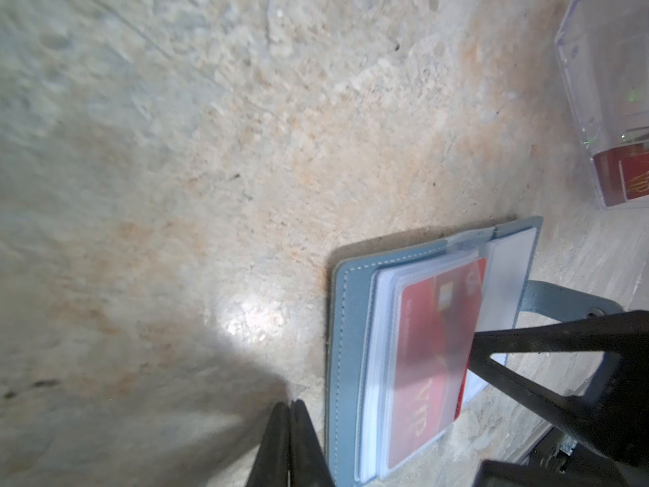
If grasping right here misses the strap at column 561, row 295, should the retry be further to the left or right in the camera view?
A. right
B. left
A. right
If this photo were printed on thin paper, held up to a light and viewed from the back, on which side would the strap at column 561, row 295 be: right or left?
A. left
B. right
A. left
